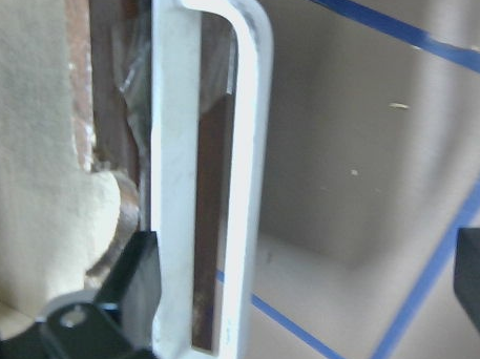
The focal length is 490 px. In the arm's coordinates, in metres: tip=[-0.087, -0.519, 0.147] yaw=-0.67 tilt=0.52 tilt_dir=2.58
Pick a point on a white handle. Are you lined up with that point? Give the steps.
White handle: pixel (252, 184)
Spot straight below the gripper: (422, 128)
Offset right in the image ~ -0.020 m
Offset up in the image ~ 0.014 m (measured in the arm's xy plane; from this camera angle, the point appears below the landing spot)
Image right, in the arm's axes = (cos(yaw), sin(yaw)) = (cos(-0.67), sin(-0.67)) = (0.784, -0.621)
Image up, in the arm's axes = (-sin(yaw), cos(yaw)) = (0.621, 0.784)
Move = offset right * image right + offset up * image up = -0.020 * (0.784, -0.621) + 0.014 * (0.621, 0.784) = (-0.007, 0.023) m
Goal = tip + move = (-0.087, -0.519) + (-0.007, 0.023) = (-0.094, -0.496) m
Length of the move = sqrt((-0.007)**2 + 0.023**2) = 0.024 m
Lined up (within 0.02 m)? 0.024 >= 0.02, so no
